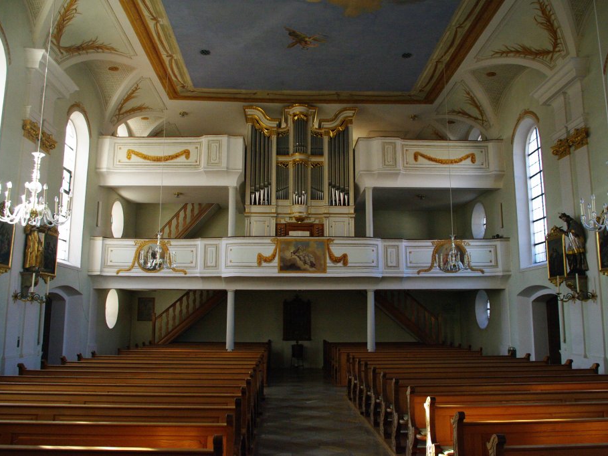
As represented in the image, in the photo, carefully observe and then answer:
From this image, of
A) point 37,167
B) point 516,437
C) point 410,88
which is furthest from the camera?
point 410,88

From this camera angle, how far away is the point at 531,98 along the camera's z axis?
585 inches

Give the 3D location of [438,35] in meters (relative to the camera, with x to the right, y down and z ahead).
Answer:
(3.53, -5.07, 13.96)

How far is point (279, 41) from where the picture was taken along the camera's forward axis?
46.6ft

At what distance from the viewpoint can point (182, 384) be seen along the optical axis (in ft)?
26.6

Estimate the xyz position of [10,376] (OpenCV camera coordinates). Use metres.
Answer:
(-4.91, 2.49, 8.79)

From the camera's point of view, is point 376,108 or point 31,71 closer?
point 31,71

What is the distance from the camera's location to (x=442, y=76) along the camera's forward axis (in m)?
16.2

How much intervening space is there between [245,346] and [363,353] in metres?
5.50

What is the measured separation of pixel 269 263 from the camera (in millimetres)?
15418

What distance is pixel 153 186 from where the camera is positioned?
16.6 metres

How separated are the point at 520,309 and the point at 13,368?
13095 mm

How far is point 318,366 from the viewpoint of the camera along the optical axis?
20.5 metres

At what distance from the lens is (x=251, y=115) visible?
1759 centimetres

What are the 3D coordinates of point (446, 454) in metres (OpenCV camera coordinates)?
(1.63, 2.60, 6.09)

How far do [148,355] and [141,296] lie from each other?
7.91 meters

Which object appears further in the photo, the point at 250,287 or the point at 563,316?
the point at 250,287

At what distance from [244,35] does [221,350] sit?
27.8 ft

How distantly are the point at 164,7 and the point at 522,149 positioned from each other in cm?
1065

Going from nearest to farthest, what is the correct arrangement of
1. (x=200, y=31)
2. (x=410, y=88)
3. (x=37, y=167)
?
(x=37, y=167)
(x=200, y=31)
(x=410, y=88)

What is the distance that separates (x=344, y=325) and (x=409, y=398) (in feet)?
44.5

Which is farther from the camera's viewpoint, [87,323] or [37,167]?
[87,323]

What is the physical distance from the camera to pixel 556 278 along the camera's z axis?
12.5 m
